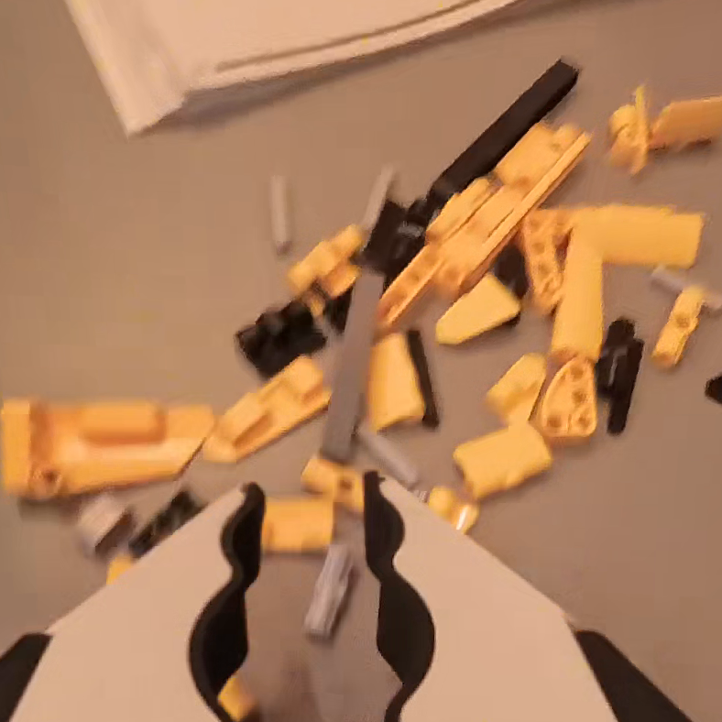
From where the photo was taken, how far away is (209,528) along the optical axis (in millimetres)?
112

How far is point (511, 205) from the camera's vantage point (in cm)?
25.0

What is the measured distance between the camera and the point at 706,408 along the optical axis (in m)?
0.23

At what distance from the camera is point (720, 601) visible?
0.652 feet

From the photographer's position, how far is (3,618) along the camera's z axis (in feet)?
0.58

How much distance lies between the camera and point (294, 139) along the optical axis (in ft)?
0.87

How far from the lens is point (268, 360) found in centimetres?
22.2

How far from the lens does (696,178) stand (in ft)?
0.89
